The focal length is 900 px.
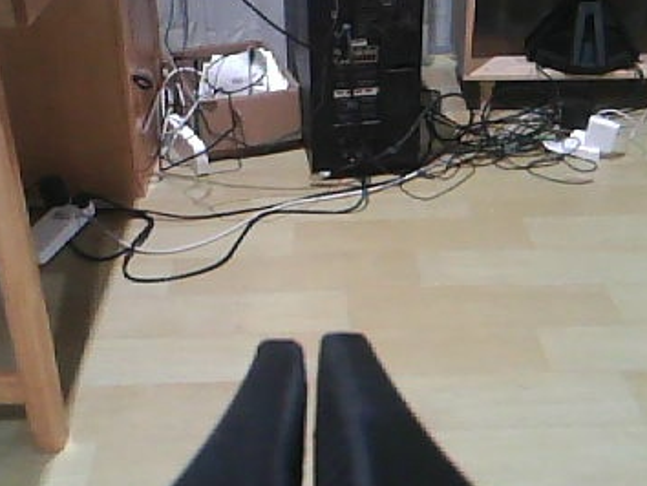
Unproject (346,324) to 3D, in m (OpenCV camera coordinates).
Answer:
(0.040, 0.145, 1.623)

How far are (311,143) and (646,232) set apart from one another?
2.402ft

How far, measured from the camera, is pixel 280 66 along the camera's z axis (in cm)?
221.5

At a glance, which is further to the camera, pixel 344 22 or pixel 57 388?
pixel 344 22

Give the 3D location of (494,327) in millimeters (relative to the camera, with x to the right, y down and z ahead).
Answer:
(301, 150, 1614)

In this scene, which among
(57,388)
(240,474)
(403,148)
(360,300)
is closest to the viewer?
(240,474)

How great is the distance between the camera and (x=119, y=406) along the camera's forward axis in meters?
1.395

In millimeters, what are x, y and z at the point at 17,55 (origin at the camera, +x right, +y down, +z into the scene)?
(-626, -383, 1815)

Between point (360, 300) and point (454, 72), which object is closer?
point (360, 300)

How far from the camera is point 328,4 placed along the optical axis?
1841 mm

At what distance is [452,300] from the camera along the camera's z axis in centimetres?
167.8

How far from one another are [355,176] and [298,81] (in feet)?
0.894

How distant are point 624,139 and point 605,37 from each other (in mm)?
272

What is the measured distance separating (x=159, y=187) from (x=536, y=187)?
2.790 feet

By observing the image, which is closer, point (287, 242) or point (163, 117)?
point (287, 242)

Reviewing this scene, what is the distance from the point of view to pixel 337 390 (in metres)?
0.102

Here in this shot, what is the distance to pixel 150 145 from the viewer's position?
2069mm

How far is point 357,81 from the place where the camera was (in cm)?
194.7

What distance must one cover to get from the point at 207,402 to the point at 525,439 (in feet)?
1.589

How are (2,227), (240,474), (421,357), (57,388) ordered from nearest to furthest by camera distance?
(240,474), (2,227), (57,388), (421,357)

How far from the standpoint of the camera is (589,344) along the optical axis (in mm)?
1570

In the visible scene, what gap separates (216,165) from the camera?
84.02 inches

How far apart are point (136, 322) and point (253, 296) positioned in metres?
0.218
